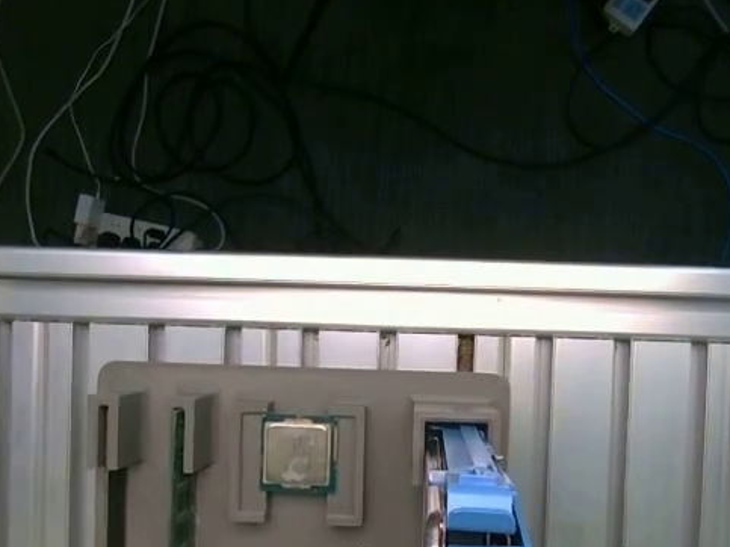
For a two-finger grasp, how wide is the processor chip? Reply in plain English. Looks like 3.3 centimeters.
